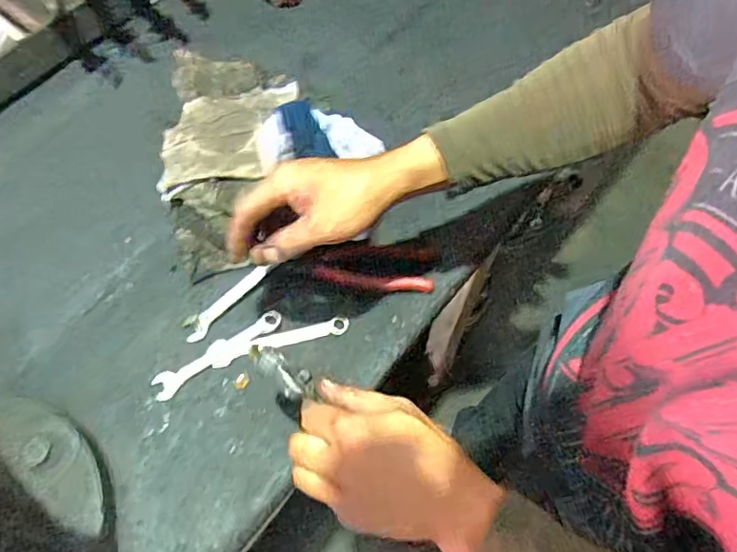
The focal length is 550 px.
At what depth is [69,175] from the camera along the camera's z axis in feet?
2.272

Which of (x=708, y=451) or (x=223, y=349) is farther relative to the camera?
(x=223, y=349)

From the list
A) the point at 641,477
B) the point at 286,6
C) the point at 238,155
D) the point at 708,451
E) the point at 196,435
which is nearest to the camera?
the point at 708,451

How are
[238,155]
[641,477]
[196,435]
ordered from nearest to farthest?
[641,477]
[196,435]
[238,155]

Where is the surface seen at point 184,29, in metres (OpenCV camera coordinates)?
(-0.264, -0.353, 0.789)

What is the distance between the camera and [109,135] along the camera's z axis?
2.360 ft

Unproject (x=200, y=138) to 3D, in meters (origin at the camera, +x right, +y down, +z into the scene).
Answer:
(-0.195, -0.160, 0.639)

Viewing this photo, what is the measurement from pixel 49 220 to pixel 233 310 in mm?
269

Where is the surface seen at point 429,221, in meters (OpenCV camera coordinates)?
(0.073, -0.065, 0.653)

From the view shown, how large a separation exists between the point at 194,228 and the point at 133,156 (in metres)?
0.163

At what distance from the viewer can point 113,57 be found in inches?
29.88

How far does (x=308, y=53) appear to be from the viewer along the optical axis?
0.756 m

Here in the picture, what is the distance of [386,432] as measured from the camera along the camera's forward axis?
1.209 ft

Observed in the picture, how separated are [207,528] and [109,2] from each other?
69.6 cm

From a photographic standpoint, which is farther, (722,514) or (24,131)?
(24,131)

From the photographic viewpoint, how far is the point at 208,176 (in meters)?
0.613

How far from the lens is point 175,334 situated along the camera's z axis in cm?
58.4

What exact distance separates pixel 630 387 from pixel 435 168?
21.0cm

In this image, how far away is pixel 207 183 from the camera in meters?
0.613

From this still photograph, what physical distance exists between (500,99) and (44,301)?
51.5 cm

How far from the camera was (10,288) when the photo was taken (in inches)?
24.01

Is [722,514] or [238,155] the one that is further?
[238,155]

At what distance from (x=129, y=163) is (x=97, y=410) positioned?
0.319 meters
